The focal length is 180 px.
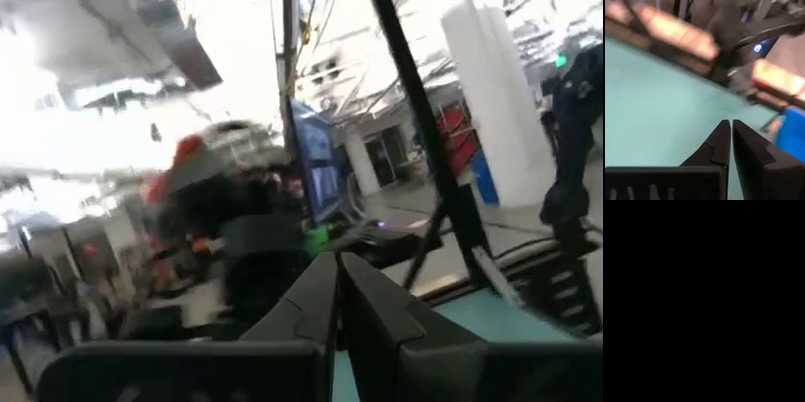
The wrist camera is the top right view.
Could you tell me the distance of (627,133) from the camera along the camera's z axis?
0.33 meters

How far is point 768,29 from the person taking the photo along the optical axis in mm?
362

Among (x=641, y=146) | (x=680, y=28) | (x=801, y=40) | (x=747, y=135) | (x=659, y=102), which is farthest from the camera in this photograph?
(x=801, y=40)

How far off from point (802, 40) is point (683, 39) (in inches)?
93.96

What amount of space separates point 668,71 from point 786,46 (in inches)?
83.75

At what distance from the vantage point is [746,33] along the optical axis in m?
0.33

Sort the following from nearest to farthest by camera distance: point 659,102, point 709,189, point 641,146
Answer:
point 709,189 < point 641,146 < point 659,102

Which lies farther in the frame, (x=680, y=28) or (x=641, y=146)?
(x=680, y=28)

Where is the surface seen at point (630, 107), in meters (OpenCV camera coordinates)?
(-0.143, 0.014, 0.360)

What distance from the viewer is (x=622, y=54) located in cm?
43.6

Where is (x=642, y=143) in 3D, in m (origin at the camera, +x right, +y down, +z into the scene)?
(-0.108, 0.076, 0.324)

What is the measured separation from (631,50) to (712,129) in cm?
27.6

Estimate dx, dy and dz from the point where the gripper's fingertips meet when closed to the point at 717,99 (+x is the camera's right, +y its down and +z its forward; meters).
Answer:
(0.010, -0.020, 0.307)

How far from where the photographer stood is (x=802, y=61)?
6.677 ft

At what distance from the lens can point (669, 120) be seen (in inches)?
14.21

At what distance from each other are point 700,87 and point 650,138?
0.16 m

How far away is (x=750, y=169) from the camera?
70 mm

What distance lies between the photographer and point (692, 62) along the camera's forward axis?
1.461 feet

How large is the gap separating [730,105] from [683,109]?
107 mm

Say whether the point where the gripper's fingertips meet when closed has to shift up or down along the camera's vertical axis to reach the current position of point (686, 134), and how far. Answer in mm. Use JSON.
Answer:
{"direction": "down", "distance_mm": 48}

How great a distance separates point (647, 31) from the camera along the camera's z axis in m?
0.40

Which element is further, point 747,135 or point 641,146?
point 641,146

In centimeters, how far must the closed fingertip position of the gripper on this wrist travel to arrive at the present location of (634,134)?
26.7

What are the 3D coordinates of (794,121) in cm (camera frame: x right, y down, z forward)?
(15.5, 3.8, 30.2)

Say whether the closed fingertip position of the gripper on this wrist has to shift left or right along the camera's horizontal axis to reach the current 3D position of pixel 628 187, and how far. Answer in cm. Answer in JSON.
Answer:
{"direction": "left", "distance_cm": 3.3}

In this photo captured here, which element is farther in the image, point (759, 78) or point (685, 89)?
point (759, 78)
